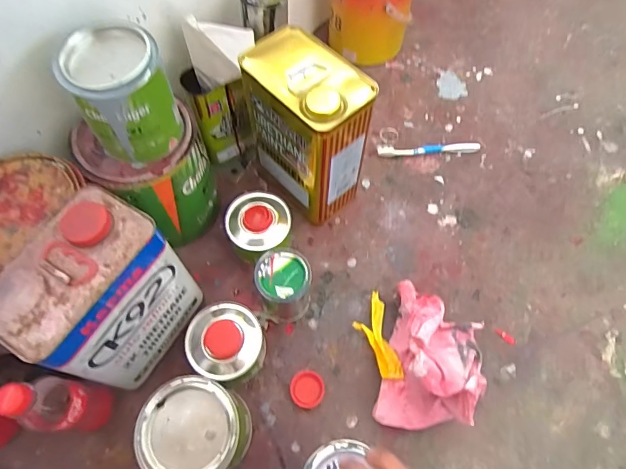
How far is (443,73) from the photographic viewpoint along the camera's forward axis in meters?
0.867

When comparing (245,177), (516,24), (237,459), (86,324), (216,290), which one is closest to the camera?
(86,324)

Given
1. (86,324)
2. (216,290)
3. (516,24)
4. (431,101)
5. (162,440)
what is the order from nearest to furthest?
(86,324), (162,440), (216,290), (431,101), (516,24)

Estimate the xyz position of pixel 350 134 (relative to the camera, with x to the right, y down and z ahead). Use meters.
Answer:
(0.048, -0.128, 0.532)

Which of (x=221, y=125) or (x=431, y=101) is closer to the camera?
(x=221, y=125)

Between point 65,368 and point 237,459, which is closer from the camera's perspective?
point 65,368

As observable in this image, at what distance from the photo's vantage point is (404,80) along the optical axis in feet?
2.821

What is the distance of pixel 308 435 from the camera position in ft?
1.885

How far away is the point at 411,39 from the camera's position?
90.6cm

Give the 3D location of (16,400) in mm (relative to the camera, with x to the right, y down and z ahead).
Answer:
(-297, 166, 420)

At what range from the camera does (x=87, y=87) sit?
1.400 ft

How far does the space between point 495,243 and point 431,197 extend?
129 mm

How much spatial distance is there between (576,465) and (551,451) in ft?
0.105

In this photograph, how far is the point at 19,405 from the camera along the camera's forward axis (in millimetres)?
424

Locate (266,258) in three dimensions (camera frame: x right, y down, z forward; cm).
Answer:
(-6.4, 3.2, 57.6)

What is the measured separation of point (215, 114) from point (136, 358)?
0.369 metres

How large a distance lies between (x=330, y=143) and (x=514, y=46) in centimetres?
64.3

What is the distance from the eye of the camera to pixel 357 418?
58.2 centimetres

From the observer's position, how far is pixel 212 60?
1.900ft

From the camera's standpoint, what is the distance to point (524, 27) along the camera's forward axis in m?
0.936

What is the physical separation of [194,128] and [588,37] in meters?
0.885

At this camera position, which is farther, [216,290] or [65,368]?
[216,290]

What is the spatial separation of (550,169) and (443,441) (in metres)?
0.505
